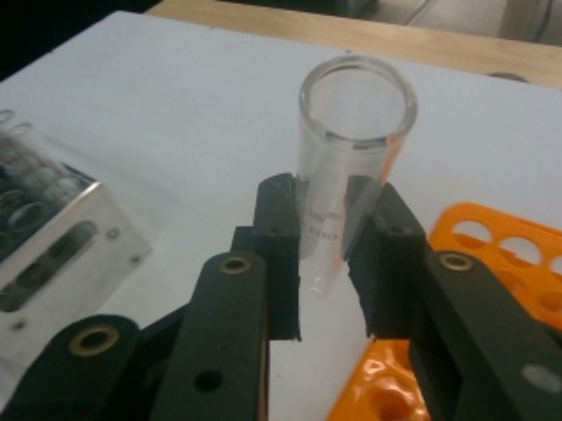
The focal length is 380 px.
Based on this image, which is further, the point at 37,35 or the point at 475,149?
the point at 37,35

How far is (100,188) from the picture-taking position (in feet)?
0.752

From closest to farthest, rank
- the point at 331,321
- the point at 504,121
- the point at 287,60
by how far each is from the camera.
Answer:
the point at 331,321, the point at 504,121, the point at 287,60

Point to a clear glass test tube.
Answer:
(348, 165)

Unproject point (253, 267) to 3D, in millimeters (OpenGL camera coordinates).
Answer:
(-5, -11, -73)

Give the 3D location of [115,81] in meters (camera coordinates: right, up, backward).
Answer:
(-0.194, 0.151, -0.452)

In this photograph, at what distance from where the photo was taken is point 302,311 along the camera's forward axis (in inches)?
9.03

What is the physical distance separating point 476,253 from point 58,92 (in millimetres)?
482

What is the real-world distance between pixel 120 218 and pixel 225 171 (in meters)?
0.100

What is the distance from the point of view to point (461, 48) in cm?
40.3

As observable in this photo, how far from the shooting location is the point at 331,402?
0.639 ft

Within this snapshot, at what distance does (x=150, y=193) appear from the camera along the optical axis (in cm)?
32.0

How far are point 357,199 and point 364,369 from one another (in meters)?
0.107

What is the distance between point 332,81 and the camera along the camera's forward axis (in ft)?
0.236

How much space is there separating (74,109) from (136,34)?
6.50 inches

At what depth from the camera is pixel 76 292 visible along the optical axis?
24.0cm

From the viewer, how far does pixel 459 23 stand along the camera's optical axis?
5.236ft

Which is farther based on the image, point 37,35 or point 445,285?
point 37,35
